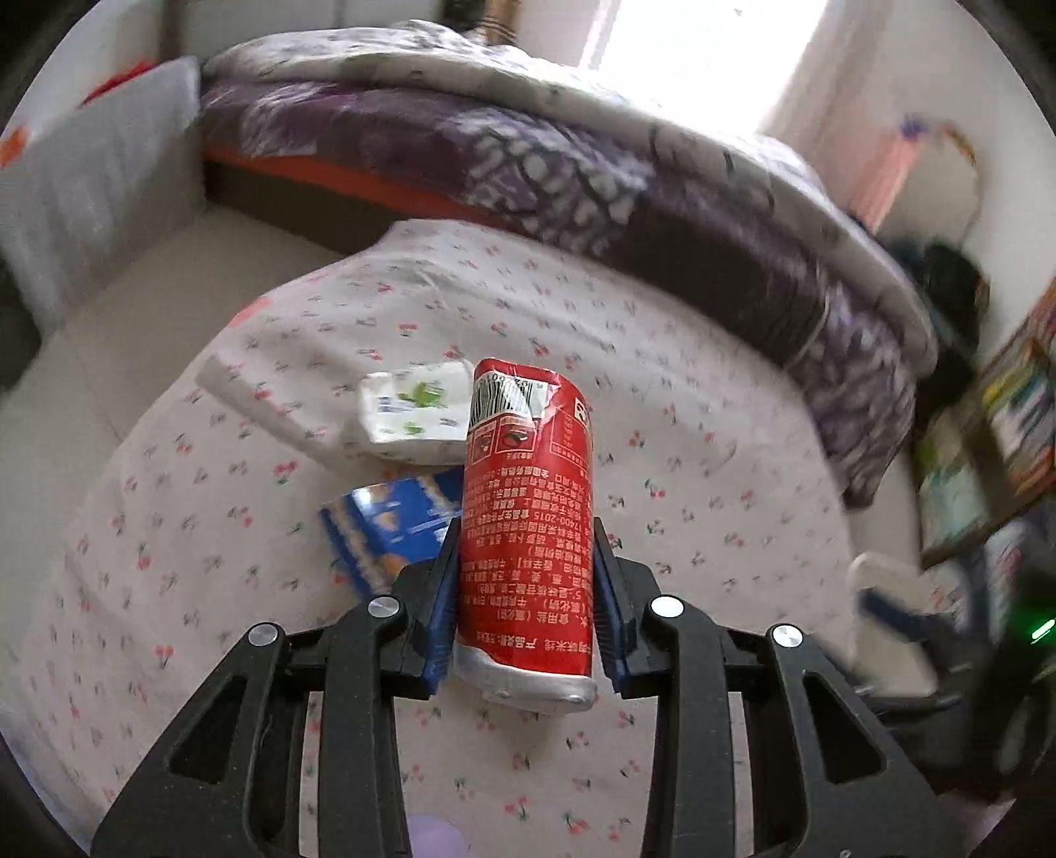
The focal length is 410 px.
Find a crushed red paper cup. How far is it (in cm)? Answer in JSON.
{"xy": [526, 561], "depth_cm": 8.8}
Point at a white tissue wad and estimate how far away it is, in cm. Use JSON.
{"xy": [416, 409], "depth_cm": 24.7}
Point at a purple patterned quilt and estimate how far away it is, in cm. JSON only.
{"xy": [566, 186], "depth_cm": 44.2}
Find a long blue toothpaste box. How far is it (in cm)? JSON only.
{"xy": [383, 528], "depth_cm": 18.2}
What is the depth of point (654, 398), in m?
0.33
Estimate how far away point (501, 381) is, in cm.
11.3
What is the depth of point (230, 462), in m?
0.22
